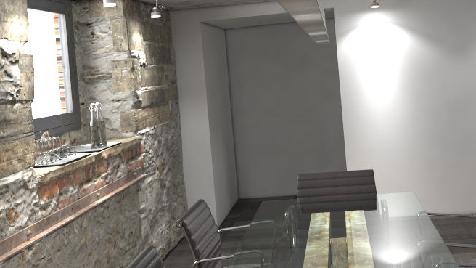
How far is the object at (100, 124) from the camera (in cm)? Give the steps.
Opposite edges: (97, 102), (101, 146)
Actual span: about 29.6 cm
Span in pixels = sqrt((101 - 97)^2 + (146 - 102)^2) = 44 px
Focal length: about 640 px
Distance = focal length * actual span / span in pixels = 640 * 29.6 / 44 = 430.5 cm
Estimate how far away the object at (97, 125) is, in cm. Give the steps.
Opposite edges: (95, 102), (95, 147)
Actual span: about 29.9 cm
Span in pixels = 147 - 102 = 45 px
Distance = focal length * actual span / span in pixels = 640 * 29.9 / 45 = 425.2 cm
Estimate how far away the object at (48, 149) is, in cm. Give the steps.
Opposite edges: (44, 137), (44, 166)
Actual span: about 16.5 cm
Span in pixels = 166 - 137 = 29 px
Distance = focal length * actual span / span in pixels = 640 * 16.5 / 29 = 364.1 cm
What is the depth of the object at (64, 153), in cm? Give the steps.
Opposite edges: (50, 156), (74, 147)
Actual span: about 15.8 cm
Span in pixels = sqrt((74 - 50)^2 + (156 - 147)^2) = 26 px
Distance = focal length * actual span / span in pixels = 640 * 15.8 / 26 = 388.9 cm
